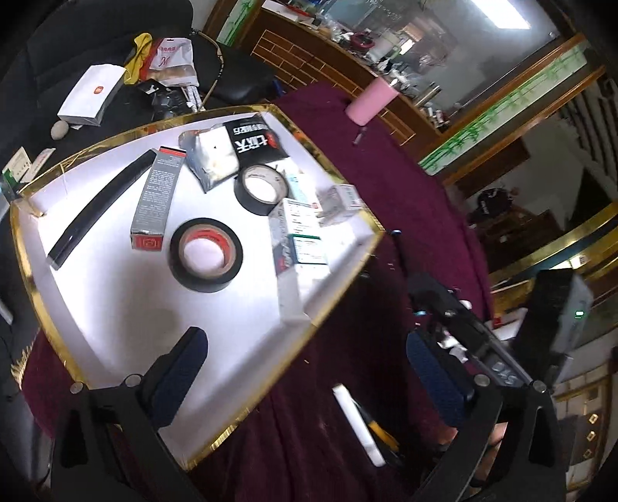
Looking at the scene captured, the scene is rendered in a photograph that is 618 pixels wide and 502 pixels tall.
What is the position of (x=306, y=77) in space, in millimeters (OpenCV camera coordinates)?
(-7, -914, 939)

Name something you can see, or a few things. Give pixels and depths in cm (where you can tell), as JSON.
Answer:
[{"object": "white stick", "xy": [357, 421], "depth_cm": 19.7}, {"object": "long black bar", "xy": [102, 208]}, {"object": "red-cored tape roll", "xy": [206, 254], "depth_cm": 18.9}, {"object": "black snack packet", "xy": [251, 140], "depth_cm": 22.4}, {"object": "grey carton", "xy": [156, 201], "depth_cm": 15.1}, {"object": "gold-rimmed tray", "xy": [27, 247]}]

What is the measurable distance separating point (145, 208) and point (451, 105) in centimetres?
156.0

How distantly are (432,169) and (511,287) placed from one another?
1.40 m

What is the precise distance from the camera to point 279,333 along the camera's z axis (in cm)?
20.0

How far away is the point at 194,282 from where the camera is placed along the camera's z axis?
16.7cm

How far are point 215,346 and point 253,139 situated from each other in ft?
0.68

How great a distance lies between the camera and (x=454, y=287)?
0.47 m

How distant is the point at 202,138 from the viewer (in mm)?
188

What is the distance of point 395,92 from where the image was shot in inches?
17.36

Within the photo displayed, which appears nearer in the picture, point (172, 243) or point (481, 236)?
point (172, 243)

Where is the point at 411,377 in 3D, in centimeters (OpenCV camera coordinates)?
(14.4, 16.5, 28.0)

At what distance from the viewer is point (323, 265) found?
0.21m

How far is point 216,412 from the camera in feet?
0.46

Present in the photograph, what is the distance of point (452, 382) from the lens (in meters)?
0.07

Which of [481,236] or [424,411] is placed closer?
[424,411]

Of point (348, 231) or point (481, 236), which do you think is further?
point (481, 236)

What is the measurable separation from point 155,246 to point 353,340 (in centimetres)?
21.9
